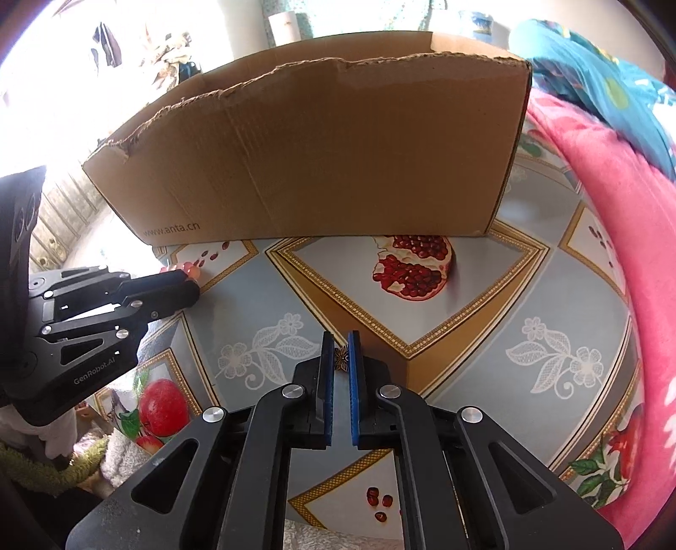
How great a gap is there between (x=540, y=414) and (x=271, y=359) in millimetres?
145

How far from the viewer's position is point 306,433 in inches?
2.64

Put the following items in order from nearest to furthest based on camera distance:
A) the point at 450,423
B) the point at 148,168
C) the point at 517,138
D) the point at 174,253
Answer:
the point at 450,423
the point at 517,138
the point at 148,168
the point at 174,253

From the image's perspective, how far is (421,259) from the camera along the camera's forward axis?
0.507 ft

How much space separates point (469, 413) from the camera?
65mm

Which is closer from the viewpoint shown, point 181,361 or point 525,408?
point 525,408

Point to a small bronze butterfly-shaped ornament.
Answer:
(341, 360)

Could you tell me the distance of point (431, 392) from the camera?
112mm

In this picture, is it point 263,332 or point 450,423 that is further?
point 263,332

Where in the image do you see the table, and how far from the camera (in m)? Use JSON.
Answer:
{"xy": [464, 380], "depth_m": 0.112}

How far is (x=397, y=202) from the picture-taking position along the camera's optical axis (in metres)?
0.141

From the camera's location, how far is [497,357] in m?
0.113

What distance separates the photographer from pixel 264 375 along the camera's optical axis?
0.422ft

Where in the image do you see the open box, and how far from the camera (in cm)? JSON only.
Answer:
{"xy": [338, 148], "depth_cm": 11.4}

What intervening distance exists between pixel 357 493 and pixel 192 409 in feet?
0.336

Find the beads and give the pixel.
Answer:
(185, 267)

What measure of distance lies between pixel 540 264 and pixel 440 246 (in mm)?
68

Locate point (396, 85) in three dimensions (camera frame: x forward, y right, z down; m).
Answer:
(0.083, 0.021, -0.079)

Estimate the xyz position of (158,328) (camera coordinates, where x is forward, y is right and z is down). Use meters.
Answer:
(0.154, -0.140, 0.037)

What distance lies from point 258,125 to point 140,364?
7.00 inches

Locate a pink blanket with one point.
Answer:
[649, 261]

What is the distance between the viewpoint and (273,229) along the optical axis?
0.566ft
